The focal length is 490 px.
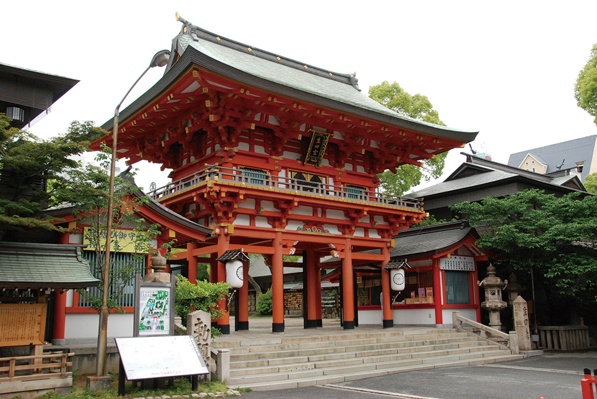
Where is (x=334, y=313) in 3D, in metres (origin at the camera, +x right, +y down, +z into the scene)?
(2.52, 8.09, 34.88)

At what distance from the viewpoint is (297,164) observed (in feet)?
64.1

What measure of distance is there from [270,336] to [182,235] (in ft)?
14.9

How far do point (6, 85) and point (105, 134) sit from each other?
6.09 m

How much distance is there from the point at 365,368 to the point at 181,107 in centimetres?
1059

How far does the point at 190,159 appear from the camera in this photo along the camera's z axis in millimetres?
19859

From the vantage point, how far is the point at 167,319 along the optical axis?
35.2ft

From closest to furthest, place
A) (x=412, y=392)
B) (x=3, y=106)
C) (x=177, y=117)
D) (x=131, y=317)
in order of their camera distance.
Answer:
1. (x=412, y=392)
2. (x=131, y=317)
3. (x=3, y=106)
4. (x=177, y=117)

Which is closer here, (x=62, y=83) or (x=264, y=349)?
(x=264, y=349)

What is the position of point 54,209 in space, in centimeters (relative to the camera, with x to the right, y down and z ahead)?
(-556, 23, 1120)

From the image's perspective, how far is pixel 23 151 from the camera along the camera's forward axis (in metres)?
10.2

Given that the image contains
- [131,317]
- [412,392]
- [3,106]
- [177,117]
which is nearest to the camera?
[412,392]

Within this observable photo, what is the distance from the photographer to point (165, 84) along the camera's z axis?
618 inches

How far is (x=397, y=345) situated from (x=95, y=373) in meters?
9.25

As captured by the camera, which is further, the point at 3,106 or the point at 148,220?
the point at 3,106

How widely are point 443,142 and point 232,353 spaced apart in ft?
44.4

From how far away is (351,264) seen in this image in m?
19.4

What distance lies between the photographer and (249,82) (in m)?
15.5

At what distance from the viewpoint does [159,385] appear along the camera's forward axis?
10.1 m

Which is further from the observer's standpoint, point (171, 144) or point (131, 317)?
point (171, 144)

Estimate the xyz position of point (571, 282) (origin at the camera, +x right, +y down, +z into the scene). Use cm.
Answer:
(1020, 310, 1834)

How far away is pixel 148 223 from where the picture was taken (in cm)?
1321

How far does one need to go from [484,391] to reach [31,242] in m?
10.8
